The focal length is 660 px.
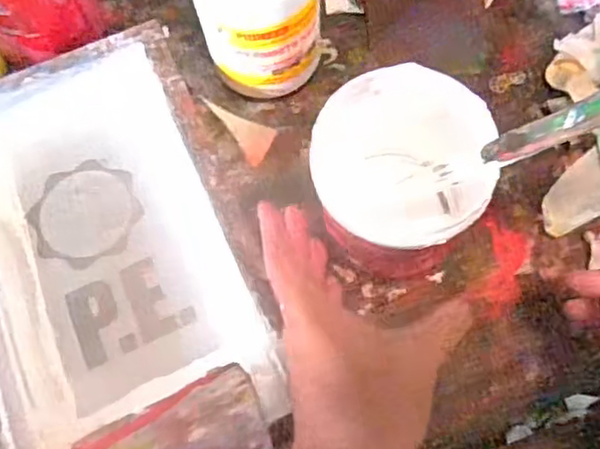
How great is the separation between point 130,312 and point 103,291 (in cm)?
2.8

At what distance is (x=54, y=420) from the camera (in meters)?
0.478

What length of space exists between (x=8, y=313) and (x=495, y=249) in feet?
1.230

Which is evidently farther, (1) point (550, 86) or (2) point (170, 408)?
(1) point (550, 86)

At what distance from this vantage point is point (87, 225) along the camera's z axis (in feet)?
1.748

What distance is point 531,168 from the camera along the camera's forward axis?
53.3cm

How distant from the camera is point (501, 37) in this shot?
0.576 m

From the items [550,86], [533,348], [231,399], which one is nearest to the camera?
[231,399]

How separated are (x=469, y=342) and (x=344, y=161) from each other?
0.579 feet

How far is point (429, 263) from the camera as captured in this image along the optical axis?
1.591ft

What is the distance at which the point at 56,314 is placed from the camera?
512mm

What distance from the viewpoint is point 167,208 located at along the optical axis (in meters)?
0.531

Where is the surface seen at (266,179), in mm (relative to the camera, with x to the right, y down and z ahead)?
(-27, -37, 529)

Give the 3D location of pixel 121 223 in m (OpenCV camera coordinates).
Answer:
(-0.143, -0.002, 0.531)

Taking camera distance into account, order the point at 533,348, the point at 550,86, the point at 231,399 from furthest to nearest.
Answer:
the point at 550,86
the point at 533,348
the point at 231,399

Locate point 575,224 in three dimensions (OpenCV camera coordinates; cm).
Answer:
(21.2, -0.1, 50.6)

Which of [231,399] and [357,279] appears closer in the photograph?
[231,399]

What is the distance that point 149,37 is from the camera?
53.3 cm

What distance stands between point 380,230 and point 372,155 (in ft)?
0.159

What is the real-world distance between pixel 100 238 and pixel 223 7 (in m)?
0.207

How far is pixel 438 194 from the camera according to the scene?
409mm

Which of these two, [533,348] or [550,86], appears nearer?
[533,348]

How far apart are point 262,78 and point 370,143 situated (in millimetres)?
141
